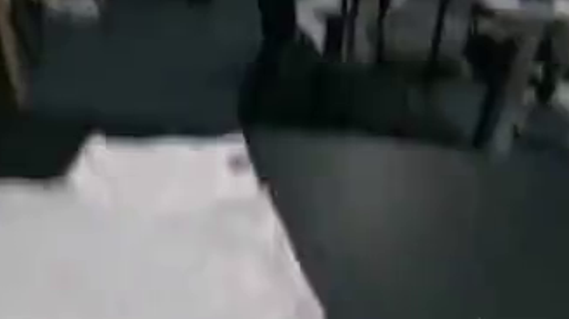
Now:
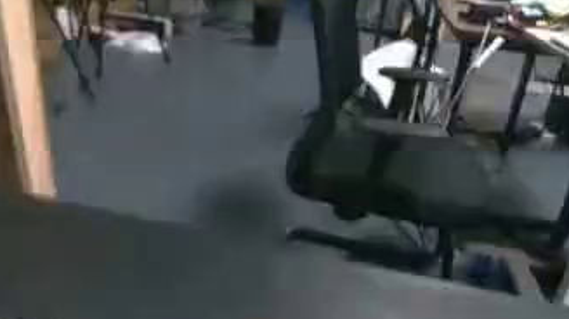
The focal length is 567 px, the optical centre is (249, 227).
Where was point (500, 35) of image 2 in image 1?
out of view
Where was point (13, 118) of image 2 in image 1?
[10, 72]
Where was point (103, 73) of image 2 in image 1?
[44, 35]
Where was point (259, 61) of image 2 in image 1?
[195, 16]
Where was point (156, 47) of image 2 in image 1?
[93, 8]
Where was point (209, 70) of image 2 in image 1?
[147, 28]
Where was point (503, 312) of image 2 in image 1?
[401, 148]
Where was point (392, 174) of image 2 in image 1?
[329, 101]
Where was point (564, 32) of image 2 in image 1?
out of view
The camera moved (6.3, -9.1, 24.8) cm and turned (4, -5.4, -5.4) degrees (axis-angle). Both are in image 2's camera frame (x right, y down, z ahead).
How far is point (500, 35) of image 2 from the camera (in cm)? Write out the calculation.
In image 1: out of view, so can't triangulate
Depth by eye ≈ 190.6 cm
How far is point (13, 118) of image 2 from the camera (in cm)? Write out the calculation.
In image 1: (10, 72)
Lens distortion: small
With the camera's turn undone = (10, 72) rotated by (-4, 5.4, 5.4) degrees = (87, 100)
Disparity in x = 87 - 13 = 74 px
Pixels from centre = 87 - 249 = -162 px
Depth = (focal length × move right - pixels from centre × move ahead) / disparity = (567 × 6.3 - (-162) × 24.8) / 74 = (3572.1 - (-4017.6)) / 74 = 7589.7 / 74 = 102.6 cm
